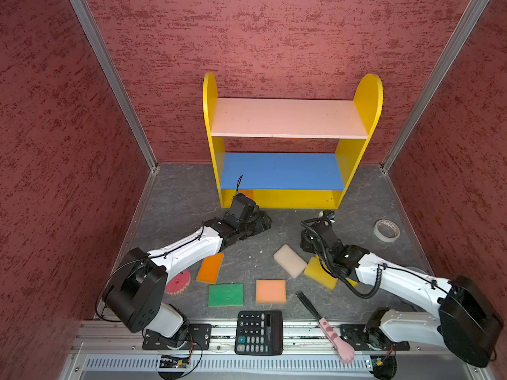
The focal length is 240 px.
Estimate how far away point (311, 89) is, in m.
0.955
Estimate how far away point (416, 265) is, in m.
0.906
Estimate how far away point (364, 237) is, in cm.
98.3
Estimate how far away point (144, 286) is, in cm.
43.5
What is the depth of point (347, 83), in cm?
93.9
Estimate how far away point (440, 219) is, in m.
0.910
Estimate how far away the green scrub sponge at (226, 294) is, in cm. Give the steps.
True span ≈ 12.3 cm
Edges: (207, 294), (244, 294)
Span in pixels = 244 - 207 = 37 px
Distance from the camera = focal length * true span / span in pixels = 240 * 12.3 / 37 = 79.8 cm
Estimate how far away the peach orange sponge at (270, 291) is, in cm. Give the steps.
True span ≈ 10.6 cm
Edges: (254, 291), (286, 291)
Span in pixels = 286 - 254 = 32 px
Distance from the camera = focal length * true span / span in pixels = 240 * 10.6 / 32 = 79.5 cm
